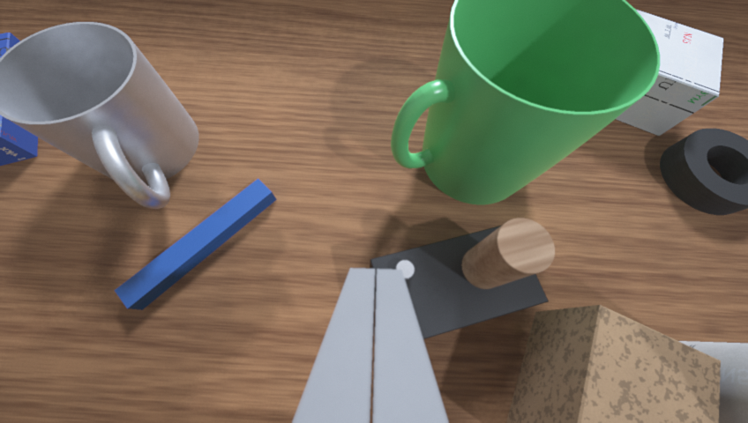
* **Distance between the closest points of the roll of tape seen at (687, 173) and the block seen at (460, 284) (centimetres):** 15.4
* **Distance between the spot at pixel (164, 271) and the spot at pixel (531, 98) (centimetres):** 26.2
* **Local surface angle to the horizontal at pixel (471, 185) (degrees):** 85
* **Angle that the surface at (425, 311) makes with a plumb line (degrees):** 90
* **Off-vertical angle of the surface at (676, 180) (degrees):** 0
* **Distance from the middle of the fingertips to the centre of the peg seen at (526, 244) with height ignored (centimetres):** 6.0
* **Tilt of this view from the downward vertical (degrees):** 22
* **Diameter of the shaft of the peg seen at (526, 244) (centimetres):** 2.2
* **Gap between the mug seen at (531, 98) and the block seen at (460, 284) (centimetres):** 2.5
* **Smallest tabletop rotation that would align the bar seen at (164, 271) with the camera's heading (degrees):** 39
